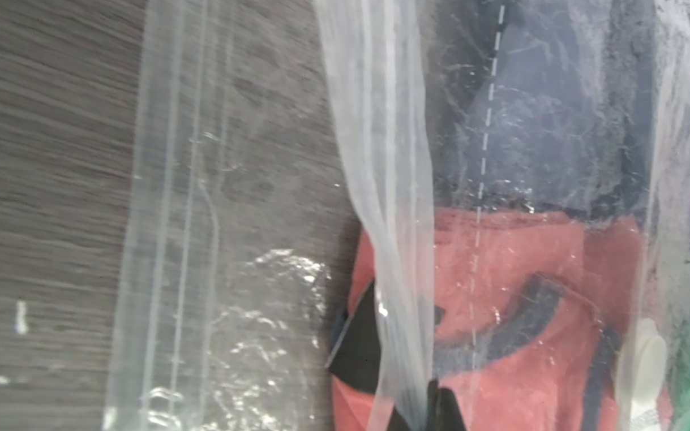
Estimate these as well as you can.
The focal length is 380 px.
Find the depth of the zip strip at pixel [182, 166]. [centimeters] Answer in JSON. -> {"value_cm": 15.6}
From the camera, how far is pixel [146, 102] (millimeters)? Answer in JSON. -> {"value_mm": 152}
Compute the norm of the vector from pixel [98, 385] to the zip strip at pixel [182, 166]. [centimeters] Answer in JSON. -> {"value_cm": 7.5}
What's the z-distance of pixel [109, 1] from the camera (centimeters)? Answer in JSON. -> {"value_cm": 14.9}
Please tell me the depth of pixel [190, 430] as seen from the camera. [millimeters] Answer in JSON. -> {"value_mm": 156}
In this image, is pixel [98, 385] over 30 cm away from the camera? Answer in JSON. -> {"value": false}
